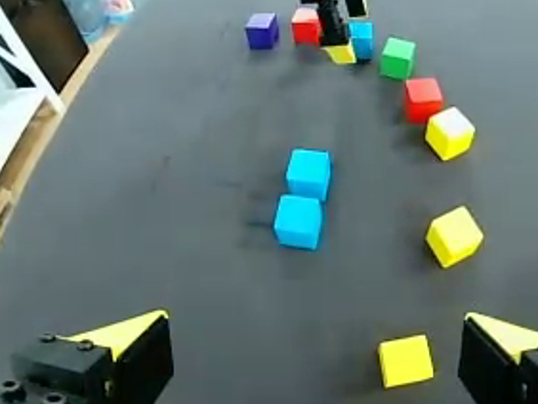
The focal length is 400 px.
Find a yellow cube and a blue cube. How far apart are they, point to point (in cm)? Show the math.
Yellow cube: at (451, 134), depth: about 33.1 cm
Blue cube: at (298, 220), depth: about 30.5 cm
Difference in the image plane: about 14.7 cm
Depth difference = 33.1 - 30.5 = 2.6 cm
Distance = sqrt(difference in the image plane^2 + depth difference^2) = sqrt(14.7^2 + 2.6^2) = 14.9 cm
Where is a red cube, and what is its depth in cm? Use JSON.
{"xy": [424, 101], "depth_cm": 35.8}
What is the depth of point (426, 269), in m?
0.299
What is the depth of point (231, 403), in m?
0.254
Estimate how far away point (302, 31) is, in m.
0.450
